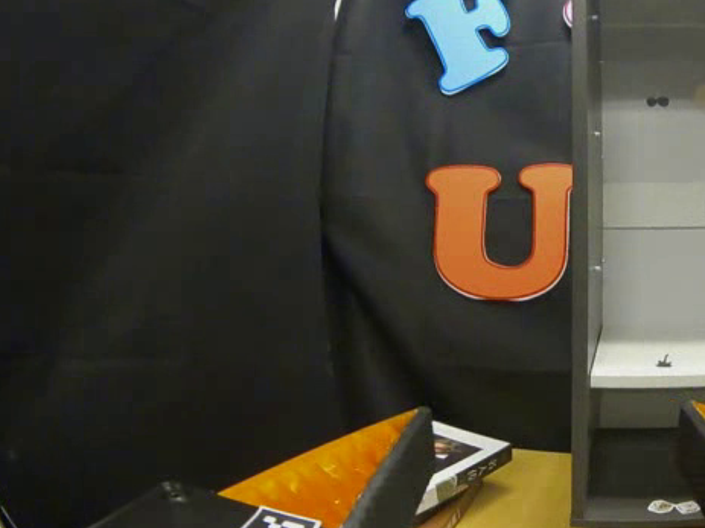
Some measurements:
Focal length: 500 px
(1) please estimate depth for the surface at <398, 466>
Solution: 12.7 centimetres
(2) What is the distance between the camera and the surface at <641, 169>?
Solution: 57.2 centimetres
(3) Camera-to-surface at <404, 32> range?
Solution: 98.7 centimetres
